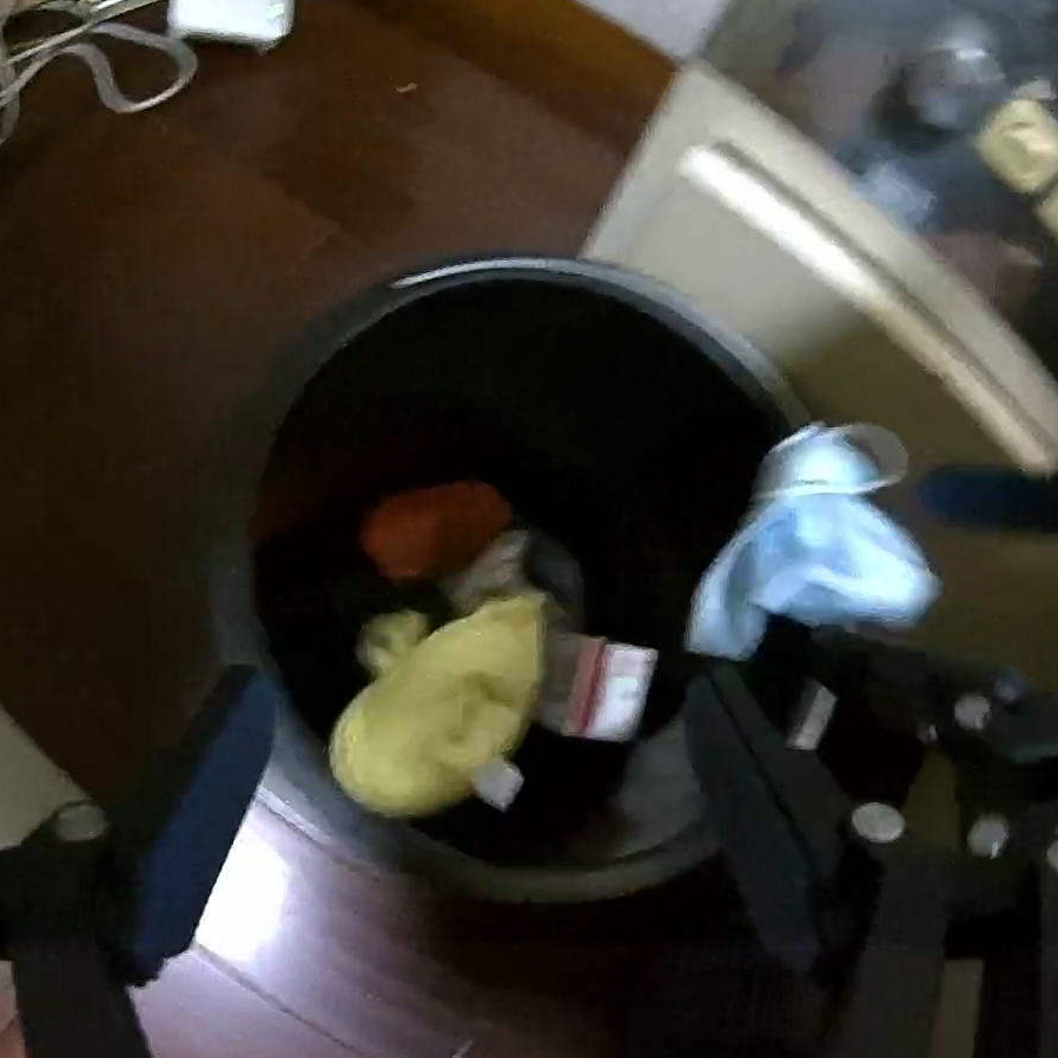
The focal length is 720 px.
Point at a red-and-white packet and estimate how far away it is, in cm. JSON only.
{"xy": [610, 687], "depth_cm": 34.1}
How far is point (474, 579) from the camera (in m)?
0.429
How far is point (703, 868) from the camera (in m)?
0.452
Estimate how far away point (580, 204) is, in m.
0.586
